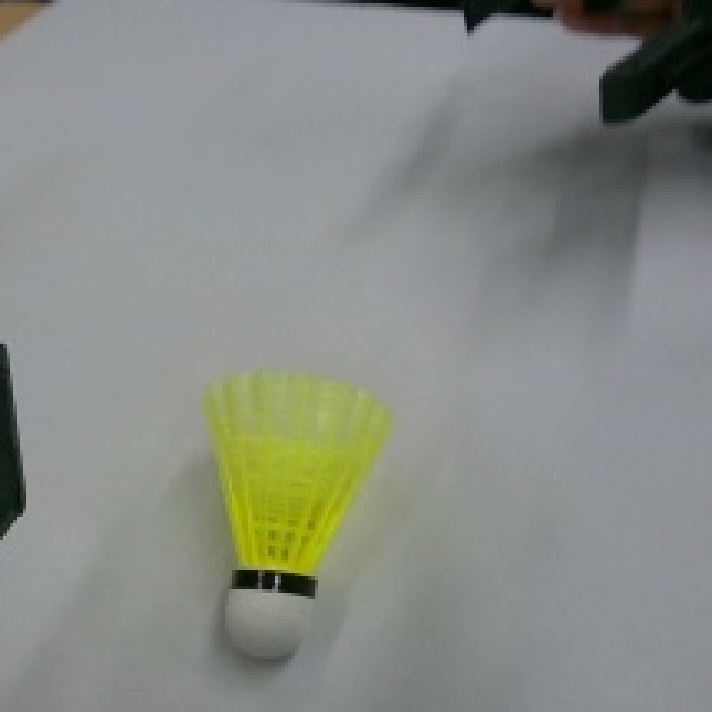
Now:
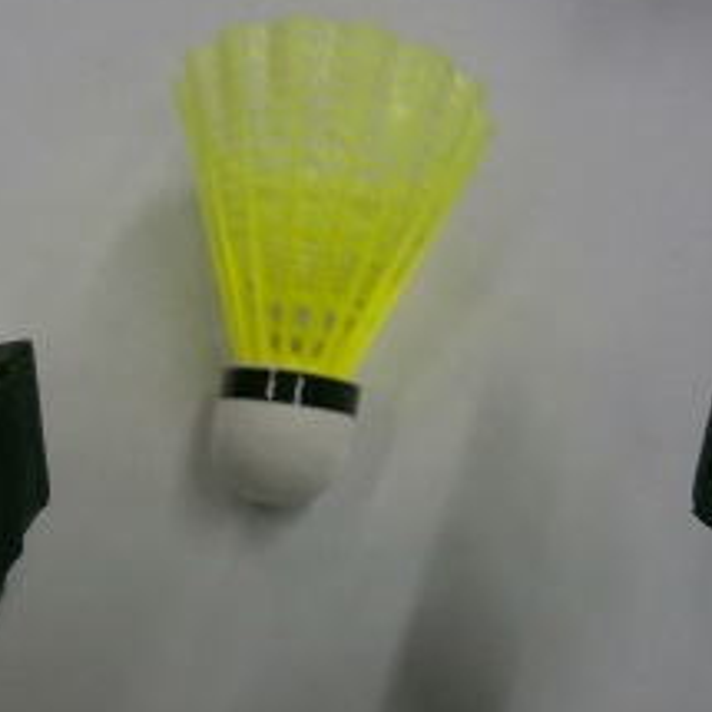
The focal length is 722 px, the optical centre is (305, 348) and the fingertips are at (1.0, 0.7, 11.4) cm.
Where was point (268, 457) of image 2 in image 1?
[259, 625]
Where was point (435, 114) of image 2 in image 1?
[347, 415]
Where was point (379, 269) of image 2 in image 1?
[321, 505]
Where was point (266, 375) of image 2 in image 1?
[256, 573]
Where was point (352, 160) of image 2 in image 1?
[300, 445]
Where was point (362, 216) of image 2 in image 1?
[308, 475]
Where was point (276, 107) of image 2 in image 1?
[256, 417]
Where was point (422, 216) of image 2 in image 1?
[346, 473]
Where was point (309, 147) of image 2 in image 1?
[275, 439]
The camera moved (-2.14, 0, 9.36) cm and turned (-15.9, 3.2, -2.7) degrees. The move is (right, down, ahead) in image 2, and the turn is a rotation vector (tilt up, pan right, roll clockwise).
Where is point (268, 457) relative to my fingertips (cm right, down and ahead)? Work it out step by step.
Match in image 1: (259, 625)
Lens distortion: small
With the camera's turn undone = (259, 625) rotated by (15.9, -3.2, 2.7) degrees = (215, 410)
Shift in x = 215 - 268 = -53 px
Pixels from centre = 215 - 305 = -90 px
Depth = (focal length * move right - pixels from centre * move ahead) / shift = (722 * (-2.14) - (-90) * 9.36) / (-53) = (-1545.08 - (-842.4)) / (-53) = -702.68 / (-53) = 13.3 cm
Right of the camera = (x - centre x) * depth / focal length = (268 - 305) * 13.3 / 722 = -0.7 cm
Down from the camera = (y - centre y) * depth / focal length = (457 - 348) * 13.3 / 722 = 2.0 cm
From the fingertips = (right, down, depth) - fingertips = (-0.7, 2.0, 13.3) - (1.0, 0.7, 11.4) = (-1.7, 1.3, 1.9) cm
If I closed now, would that point be between the fingertips? no
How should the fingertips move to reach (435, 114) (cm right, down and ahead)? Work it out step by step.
Match in image 1: (347, 415)
Lens distortion: small
With the camera's turn undone = (347, 415) rotated by (15.9, -3.2, 2.7) degrees = (308, 214)
Shift in x = 308 - 435 = -127 px
Pixels from centre = 308 - 305 = 3 px
Depth = (focal length * move right - pixels from centre * move ahead) / shift = (722 * (-2.14) - 3 * 9.36) / (-127) = (-1545.08 - 28.08) / (-127) = -1573.16 / (-127) = 12.4 cm
Right of the camera = (x - centre x) * depth / focal length = (435 - 305) * 12.4 / 722 = 2.2 cm
Down from the camera = (y - centre y) * depth / focal length = (114 - 348) * 12.4 / 722 = -4.0 cm
From the fingertips = (right, down, depth) - fingertips = (2.2, -4.0, 12.4) - (1.0, 0.7, 11.4) = (1.2, -4.7, 1.0) cm
If I closed now, would that point be between the fingertips? no
